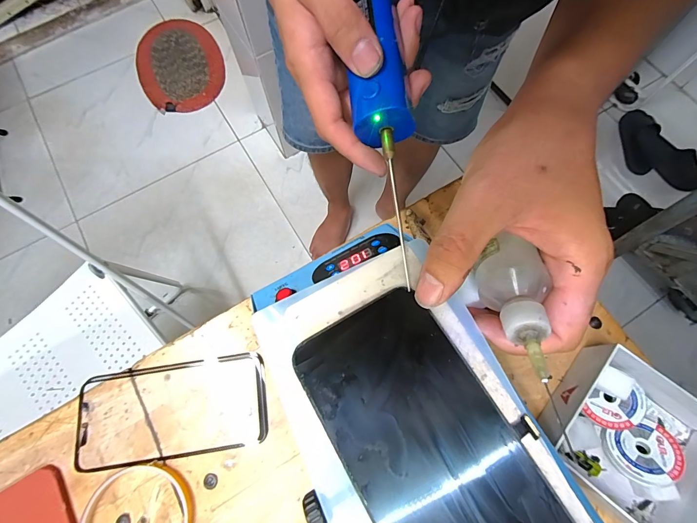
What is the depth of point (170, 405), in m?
0.290
